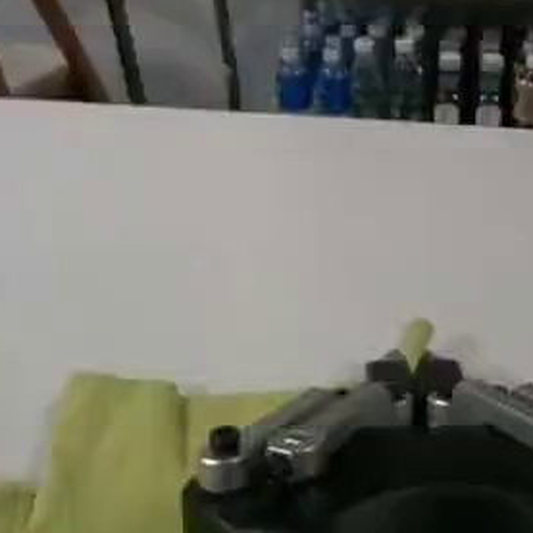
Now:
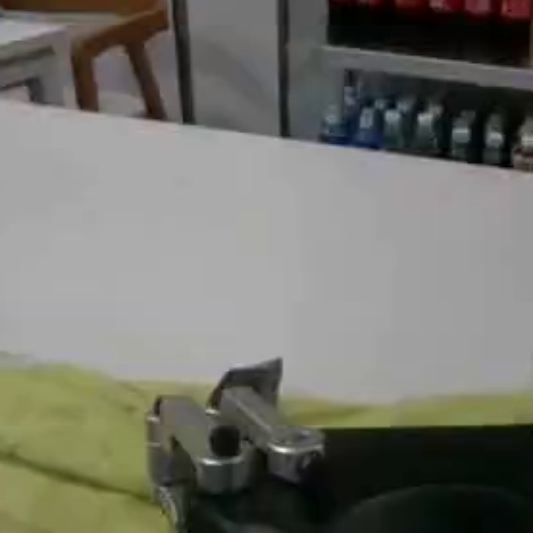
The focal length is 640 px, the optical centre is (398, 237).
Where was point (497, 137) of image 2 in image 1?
[495, 60]
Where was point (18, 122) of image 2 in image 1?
out of view
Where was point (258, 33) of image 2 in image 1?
out of view
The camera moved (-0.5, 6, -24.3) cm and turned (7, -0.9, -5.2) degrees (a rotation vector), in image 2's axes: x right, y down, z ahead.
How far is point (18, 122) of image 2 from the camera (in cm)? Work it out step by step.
Match in image 1: out of view, so can't triangulate
Depth by eye ≈ 67.2 cm
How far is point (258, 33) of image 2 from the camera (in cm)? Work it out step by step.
Match in image 1: out of view, so can't triangulate
Depth by eye ≈ 199.1 cm
